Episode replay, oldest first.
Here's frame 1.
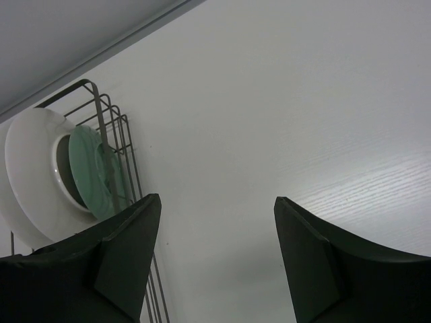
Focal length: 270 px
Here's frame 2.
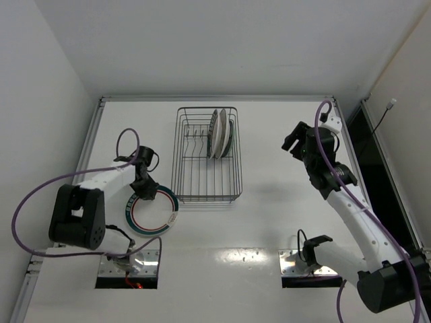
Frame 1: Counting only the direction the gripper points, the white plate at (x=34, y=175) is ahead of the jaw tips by 10.6 cm.
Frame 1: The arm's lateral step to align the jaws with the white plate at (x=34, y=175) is 20.7 cm to the left.
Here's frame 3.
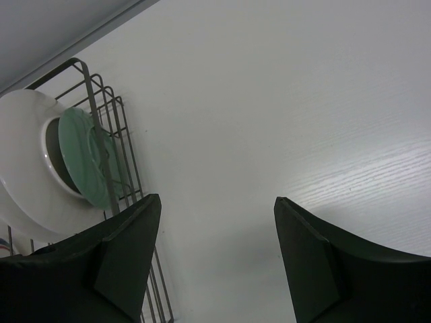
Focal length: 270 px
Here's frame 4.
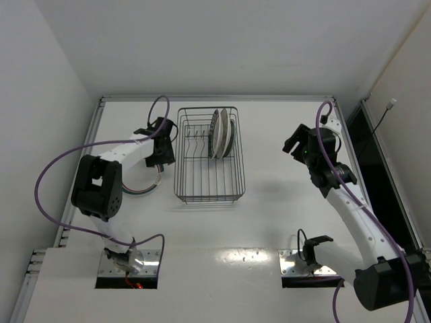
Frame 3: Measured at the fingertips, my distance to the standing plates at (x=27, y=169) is 25.0 cm.
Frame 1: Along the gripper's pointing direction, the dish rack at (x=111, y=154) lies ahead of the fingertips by 20.3 cm.
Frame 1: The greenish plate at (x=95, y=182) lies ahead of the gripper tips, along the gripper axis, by 13.0 cm.
